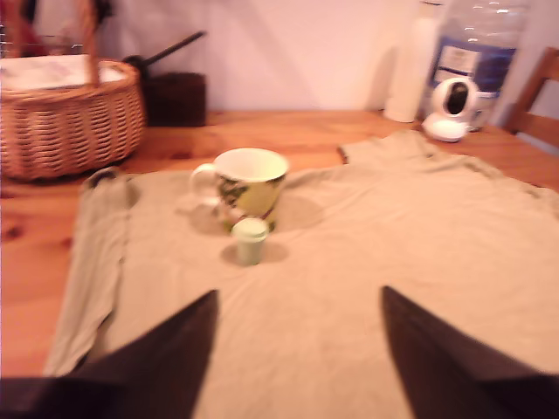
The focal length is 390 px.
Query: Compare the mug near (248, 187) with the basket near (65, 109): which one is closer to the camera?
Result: The mug.
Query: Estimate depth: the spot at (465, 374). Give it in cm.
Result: About 7.6 cm.
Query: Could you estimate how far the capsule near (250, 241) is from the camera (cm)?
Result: About 39.4 cm.
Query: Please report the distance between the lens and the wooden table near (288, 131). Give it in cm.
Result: About 76.1 cm.
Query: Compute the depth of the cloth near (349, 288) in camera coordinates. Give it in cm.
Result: About 40.1 cm.
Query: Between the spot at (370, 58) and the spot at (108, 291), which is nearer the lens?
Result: The spot at (108, 291).
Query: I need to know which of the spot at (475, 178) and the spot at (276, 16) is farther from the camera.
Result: The spot at (276, 16).
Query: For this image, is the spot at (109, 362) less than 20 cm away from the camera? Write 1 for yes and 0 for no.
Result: 1
